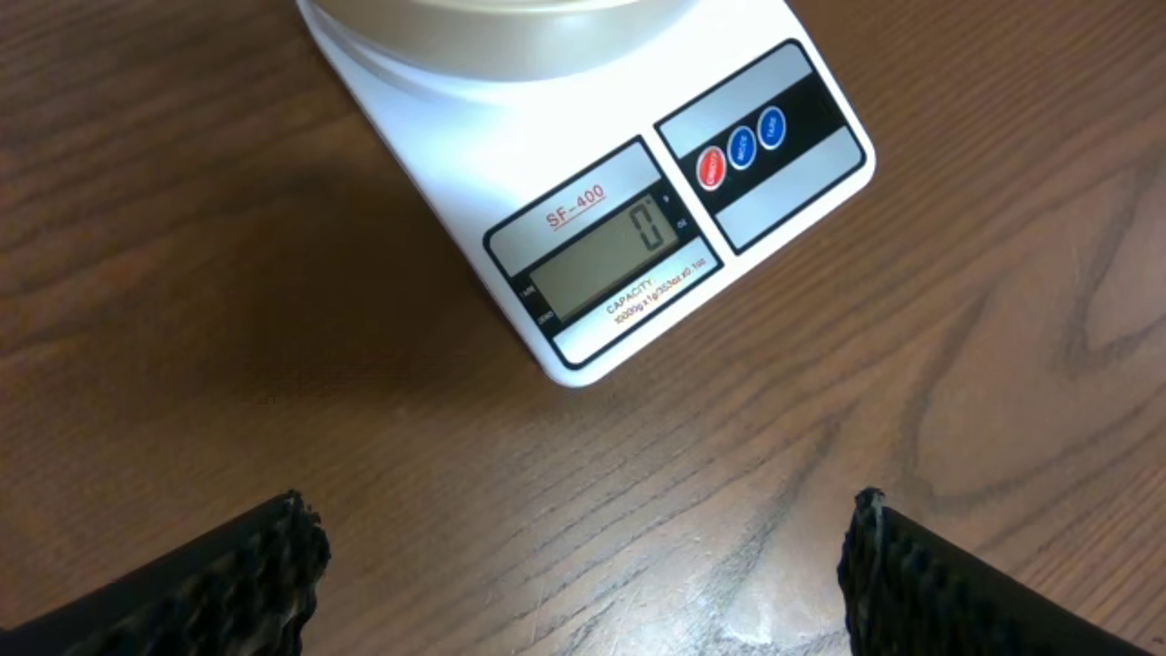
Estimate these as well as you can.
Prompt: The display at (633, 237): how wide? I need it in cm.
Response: approx. 1.9 cm

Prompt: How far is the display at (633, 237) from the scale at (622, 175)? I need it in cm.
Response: approx. 2.2 cm

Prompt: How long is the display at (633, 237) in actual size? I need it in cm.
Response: approx. 5.1 cm

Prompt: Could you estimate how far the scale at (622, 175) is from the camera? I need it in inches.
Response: approx. 8.0 in

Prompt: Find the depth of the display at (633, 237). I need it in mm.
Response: approx. 205 mm

